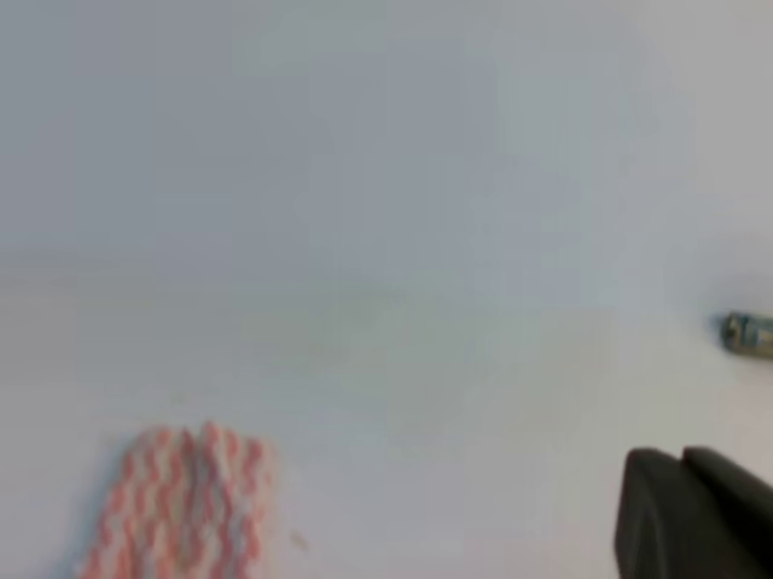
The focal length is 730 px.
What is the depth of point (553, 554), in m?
0.39
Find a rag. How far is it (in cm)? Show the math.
Position in the image: (181, 506)
Endpoints: (104, 500), (272, 500)
Apparent size = 272 - 104 = 168 px
Physical size ~ 8.2 cm
Depth = focal length * physical size / apparent size = 730 * 8.2 / 168 = 35.6 cm
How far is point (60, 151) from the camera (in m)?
0.53
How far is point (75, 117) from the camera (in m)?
0.53
